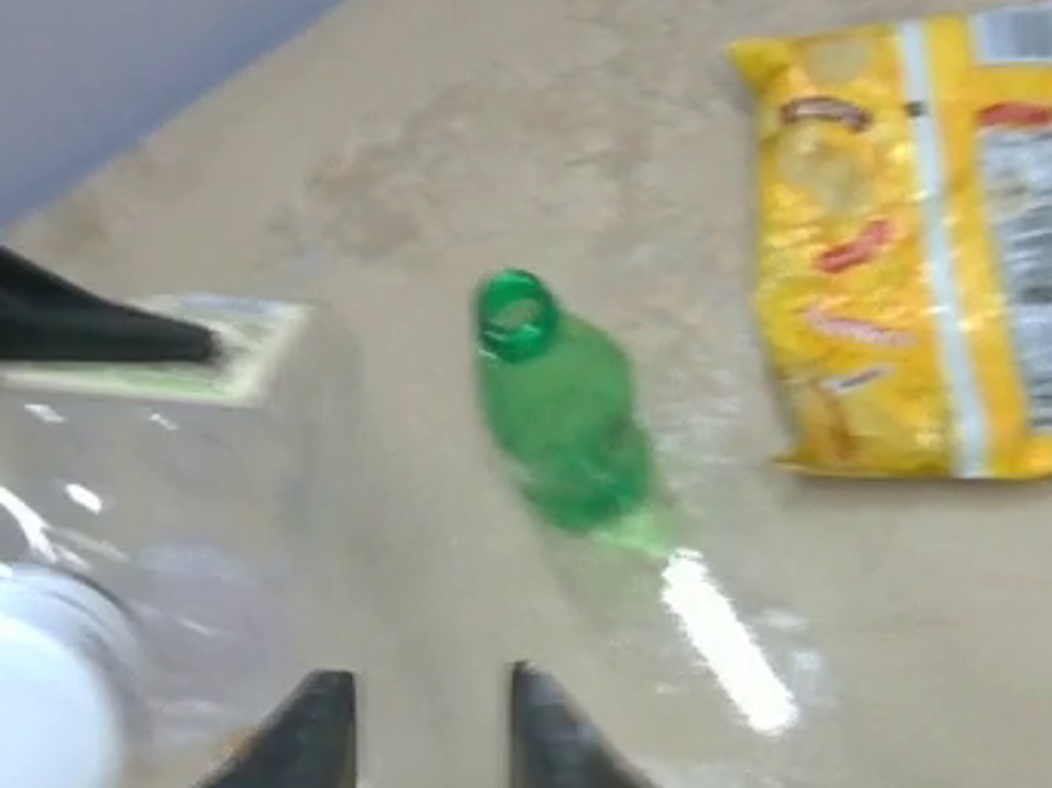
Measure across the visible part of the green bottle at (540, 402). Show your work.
Physical span ≈ 6.0 cm
Opposite edges: (487, 414), (634, 382)
Apparent span = √((634 - 487)² + (414 - 382)²) = 150 px
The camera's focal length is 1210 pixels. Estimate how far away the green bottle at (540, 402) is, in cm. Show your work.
Distance from the camera = focal length × physical span / apparent span = 1210 × 6.0 / 150 = 48.4 cm
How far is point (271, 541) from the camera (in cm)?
22.8
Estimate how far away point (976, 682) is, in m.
0.476
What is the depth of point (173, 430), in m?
0.227
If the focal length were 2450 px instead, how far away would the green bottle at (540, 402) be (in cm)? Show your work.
Distance from the camera = focal length × physical span / apparent span = 2450 × 6.0 / 150 = 98.0 cm
